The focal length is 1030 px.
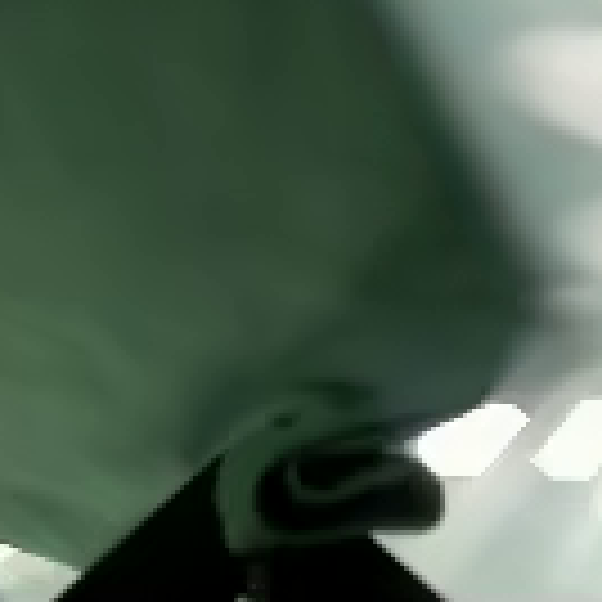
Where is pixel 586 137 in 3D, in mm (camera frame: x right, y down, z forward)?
(37, -21, 135)

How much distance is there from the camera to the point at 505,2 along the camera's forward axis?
0.431 ft

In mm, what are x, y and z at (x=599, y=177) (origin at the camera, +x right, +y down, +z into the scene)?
(39, -16, 137)

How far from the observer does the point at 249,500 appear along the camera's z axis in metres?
0.172

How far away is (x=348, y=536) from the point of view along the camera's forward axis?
154mm

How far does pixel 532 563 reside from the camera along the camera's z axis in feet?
0.640

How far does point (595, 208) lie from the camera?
14.1 centimetres

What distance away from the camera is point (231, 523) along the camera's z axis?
166mm

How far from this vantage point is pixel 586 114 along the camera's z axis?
133 millimetres

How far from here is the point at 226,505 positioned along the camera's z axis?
0.552 feet

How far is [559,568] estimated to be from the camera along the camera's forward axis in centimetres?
19.0
